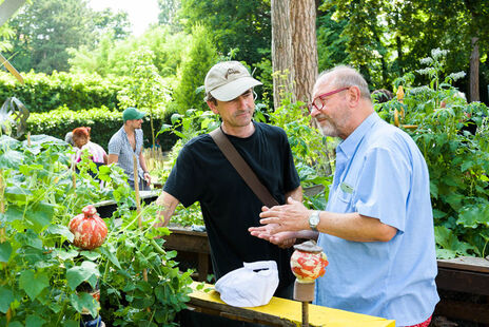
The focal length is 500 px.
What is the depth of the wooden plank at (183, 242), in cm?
414.8
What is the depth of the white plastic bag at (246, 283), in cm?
178.1
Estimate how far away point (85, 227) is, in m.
1.396
